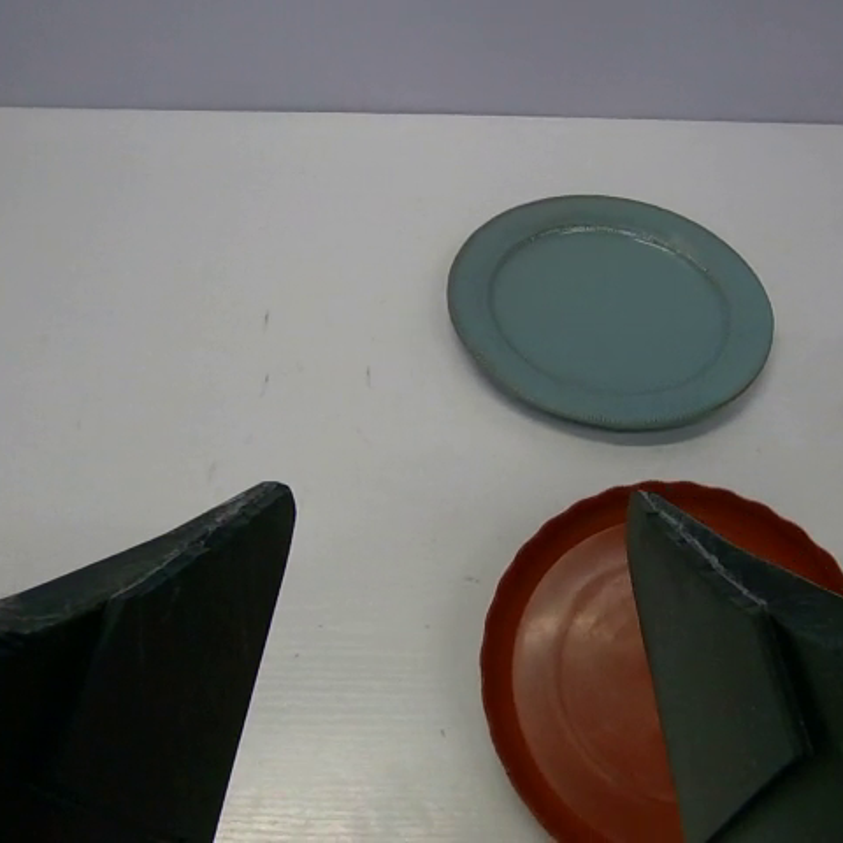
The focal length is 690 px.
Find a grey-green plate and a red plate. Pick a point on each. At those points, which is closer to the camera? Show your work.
Grey-green plate: pixel (610, 311), depth ≈ 47.1 cm
Red plate: pixel (566, 677), depth ≈ 32.3 cm
Depths: 32.3 < 47.1
Answer: red plate
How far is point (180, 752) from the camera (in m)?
0.098
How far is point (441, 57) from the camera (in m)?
0.590
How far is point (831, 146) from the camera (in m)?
0.625
